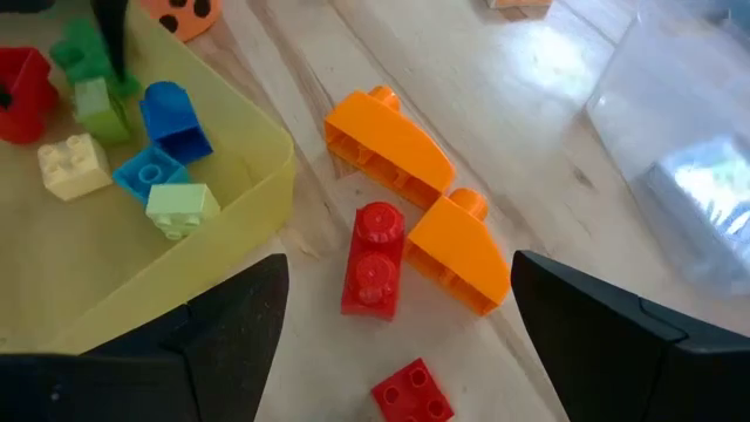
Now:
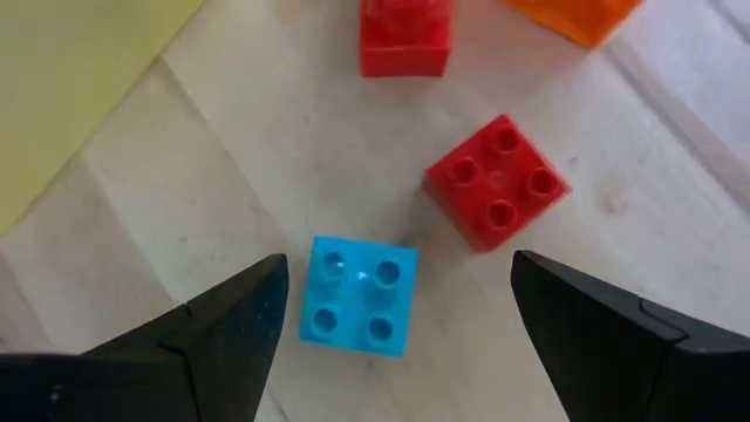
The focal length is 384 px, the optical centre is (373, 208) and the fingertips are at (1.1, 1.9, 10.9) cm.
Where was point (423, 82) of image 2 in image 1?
[379, 322]
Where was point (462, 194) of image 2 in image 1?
[389, 409]
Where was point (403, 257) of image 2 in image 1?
out of view
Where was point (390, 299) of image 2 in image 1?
out of view
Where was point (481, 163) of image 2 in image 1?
[402, 391]
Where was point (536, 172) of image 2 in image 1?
[432, 402]
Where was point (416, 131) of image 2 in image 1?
[371, 354]
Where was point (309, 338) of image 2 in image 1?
out of view
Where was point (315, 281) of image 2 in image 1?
out of view
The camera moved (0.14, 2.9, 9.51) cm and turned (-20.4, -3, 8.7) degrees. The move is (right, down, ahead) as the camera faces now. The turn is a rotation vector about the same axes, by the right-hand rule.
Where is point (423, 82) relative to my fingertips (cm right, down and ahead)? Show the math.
Match in image 1: (379, 322)
Lens distortion: small
Corrected for the turn = (379, 322) rotated by (20.4, 3, -8.7) degrees = (405, 179)
Shift in y = 179 − 82 = 97 px
Pixels from centre = 179 − 208 = -29 px
Depth = (focal length × move down − pixels from centre × move ahead) ÷ shift = (384 × 2.9 − (-29) × 9.51) ÷ 97 = (1113.6 − (-275.79)) ÷ 97 = 1389.39 ÷ 97 = 14.3 cm
Right of the camera = (x − centre x) × depth ÷ focal length = (423 − 373) × 14.3 ÷ 384 = 1.9 cm
Down from the camera = (y − centre y) × depth ÷ focal length = (82 − 208) × 14.3 ÷ 384 = -4.7 cm
From the fingertips = (right, down, depth) − fingertips = (1.9, -4.7, 14.3) − (1.1, 1.9, 10.9) = (0.8, -6.6, 3.4) cm
If I closed now, would that point be between the fingertips? no
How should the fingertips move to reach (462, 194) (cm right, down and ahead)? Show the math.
Match in image 1: (389, 409)
Lens distortion: small
Corrected for the turn = (389, 409) rotated by (20.4, 3, -8.7) degrees = (424, 252)
Shift in y = 252 − 194 = 58 px
Pixels from centre = 252 − 208 = 44 px
Depth = (focal length × move down − pixels from centre × move ahead) ÷ shift = (384 × 2.9 − 44 × 9.51) ÷ 58 = (1113.6 − 418.44) ÷ 58 = 695.16 ÷ 58 = 12.0 cm
Right of the camera = (x − centre x) × depth ÷ focal length = (462 − 373) × 12.0 ÷ 384 = 2.8 cm
Down from the camera = (y − centre y) × depth ÷ focal length = (194 − 208) × 12.0 ÷ 384 = -0.4 cm
From the fingertips = (right, down, depth) − fingertips = (2.8, -0.4, 12.0) − (1.1, 1.9, 10.9) = (1.7, -2.3, 1.1) cm
If I closed now, would that point be between the fingertips? no
